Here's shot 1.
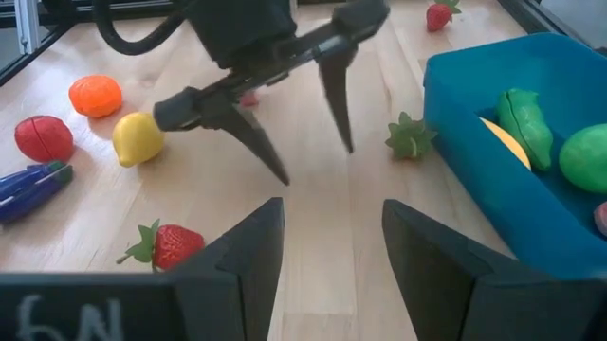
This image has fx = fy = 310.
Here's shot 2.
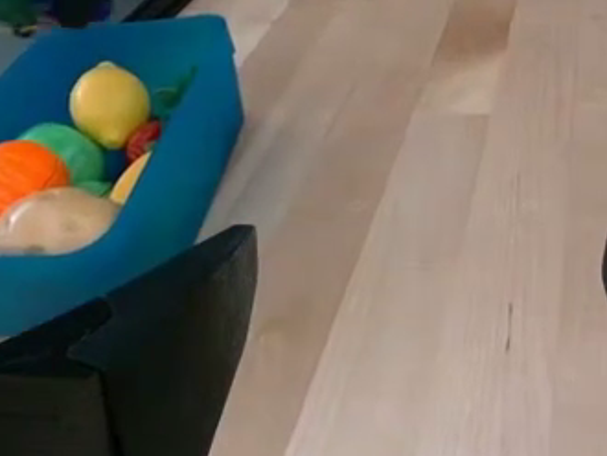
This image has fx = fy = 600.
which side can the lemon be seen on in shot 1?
left
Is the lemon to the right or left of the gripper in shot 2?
left
